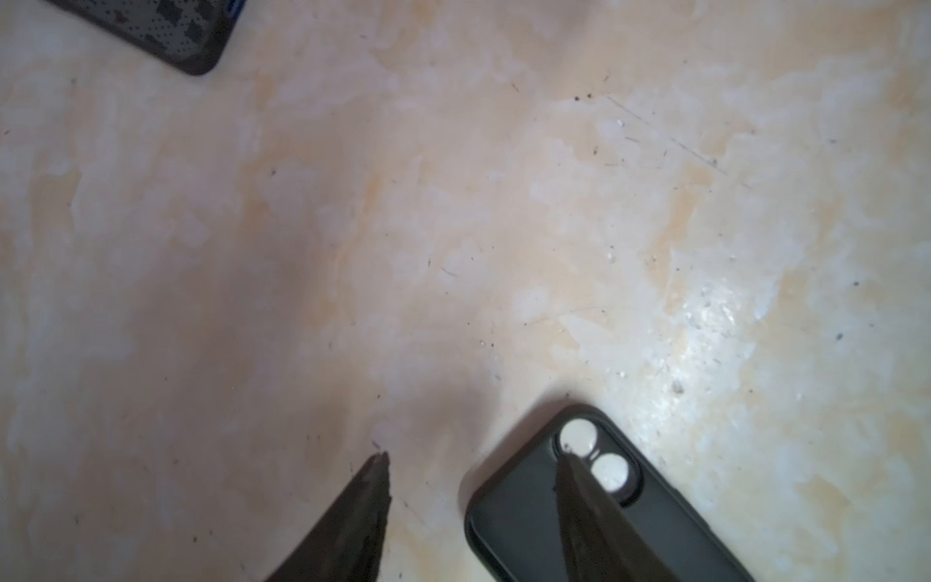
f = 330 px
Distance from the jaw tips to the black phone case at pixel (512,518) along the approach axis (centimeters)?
Still 2.0 centimeters.
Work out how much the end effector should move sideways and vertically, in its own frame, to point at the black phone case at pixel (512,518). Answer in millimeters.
Move 18 millimeters to the right and 53 millimeters down.
